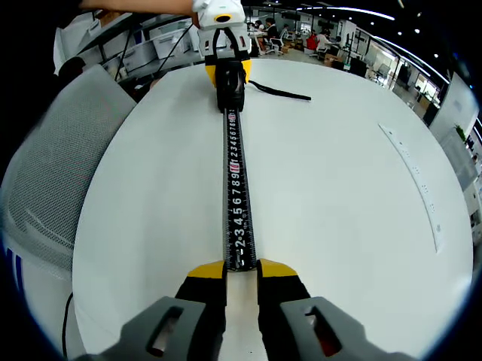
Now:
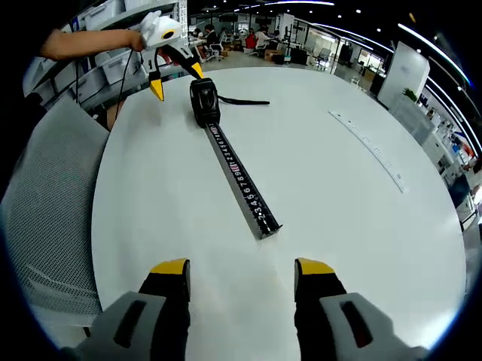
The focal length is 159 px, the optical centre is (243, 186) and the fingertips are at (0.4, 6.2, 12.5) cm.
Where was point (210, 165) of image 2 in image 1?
[215, 154]
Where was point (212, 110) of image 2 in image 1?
[235, 94]
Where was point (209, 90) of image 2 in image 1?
[233, 70]
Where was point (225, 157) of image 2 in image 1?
[229, 151]
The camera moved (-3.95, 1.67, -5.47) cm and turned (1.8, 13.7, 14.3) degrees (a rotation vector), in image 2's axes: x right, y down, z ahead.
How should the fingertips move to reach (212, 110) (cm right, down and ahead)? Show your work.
Same point in image 1: (235, 94)
Lens distortion: significant, but it mostly cancels in the depth
With the camera's turn undone = (235, 94) rotated by (-1.8, -13.7, -14.3) degrees = (173, 105)
Shift in x = 173 - 212 = -39 px
Pixels from centre = 173 - 243 = -70 px
Depth = (focal length * move right - pixels from centre * move ahead) / shift = (159 * (-3.95) - (-70) * (-5.47)) / (-39) = (-628.05 - 382.9) / (-39) = -1010.95 / (-39) = 25.9 cm
Right of the camera ≈ -5.7 cm
Down from the camera ≈ -13.5 cm
From the fingertips = (right, down, depth) - fingertips = (-5.7, -13.5, 25.9) - (0.4, 6.2, 12.5) = (-6.1, -19.7, 13.4) cm
If I closed now, would that point be between the fingertips? no
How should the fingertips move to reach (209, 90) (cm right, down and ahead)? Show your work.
Same point in image 1: (233, 70)
Lens distortion: significant, but it mostly cancels in the depth
With the camera's turn undone = (233, 70) rotated by (-1.8, -13.7, -14.3) degrees = (165, 81)
Shift in x = 165 - 209 = -44 px
Pixels from centre = 165 - 243 = -78 px
Depth = (focal length * move right - pixels from centre * move ahead) / shift = (159 * (-3.95) - (-78) * (-5.47)) / (-44) = (-628.05 - 426.66) / (-44) = -1054.71 / (-44) = 24.0 cm
Right of the camera ≈ -6.0 cm
Down from the camera ≈ -16.9 cm
From the fingertips = (right, down, depth) - fingertips = (-6.0, -16.9, 24.0) - (0.4, 6.2, 12.5) = (-6.4, -23.1, 11.5) cm
If I closed now, would that point be between the fingertips? no
